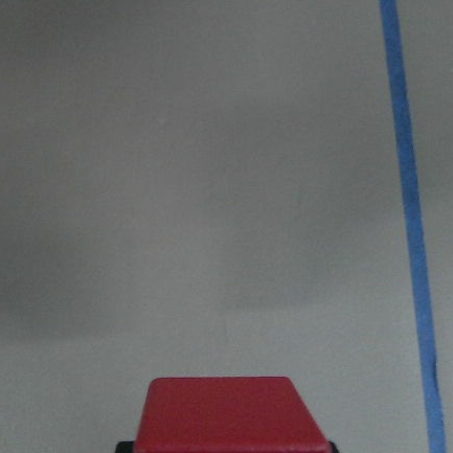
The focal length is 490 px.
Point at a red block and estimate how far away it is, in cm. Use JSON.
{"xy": [246, 413], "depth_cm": 13.7}
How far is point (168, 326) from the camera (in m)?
0.273
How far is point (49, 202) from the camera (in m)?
0.269
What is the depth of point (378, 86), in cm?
28.2
